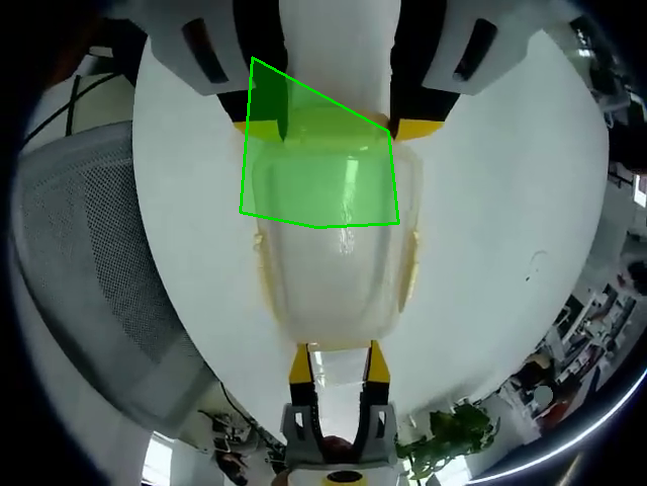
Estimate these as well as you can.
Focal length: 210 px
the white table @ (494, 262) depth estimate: 24.4 cm
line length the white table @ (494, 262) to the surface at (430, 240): 14.1 cm
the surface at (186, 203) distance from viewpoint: 16.8 cm
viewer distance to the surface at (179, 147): 14.4 cm
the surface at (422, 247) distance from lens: 21.5 cm
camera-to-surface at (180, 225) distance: 17.6 cm
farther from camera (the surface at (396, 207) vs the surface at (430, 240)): the surface at (430, 240)
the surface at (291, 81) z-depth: 13.6 cm
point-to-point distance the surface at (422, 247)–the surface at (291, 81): 20.3 cm
